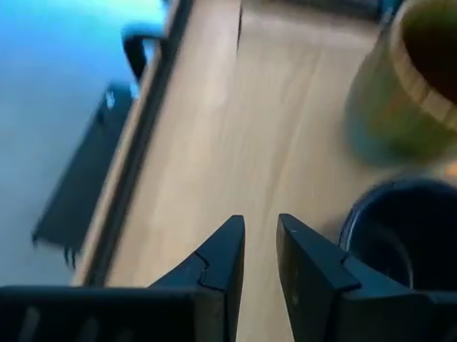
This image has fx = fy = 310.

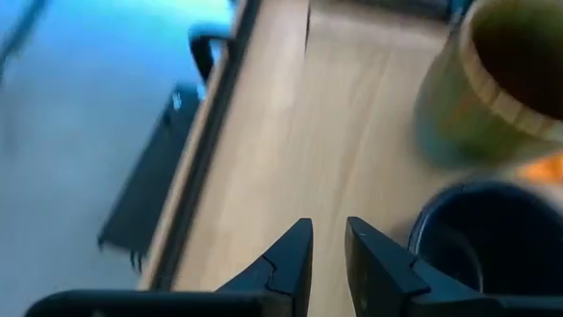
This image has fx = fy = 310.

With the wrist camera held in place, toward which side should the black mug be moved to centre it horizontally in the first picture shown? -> Left
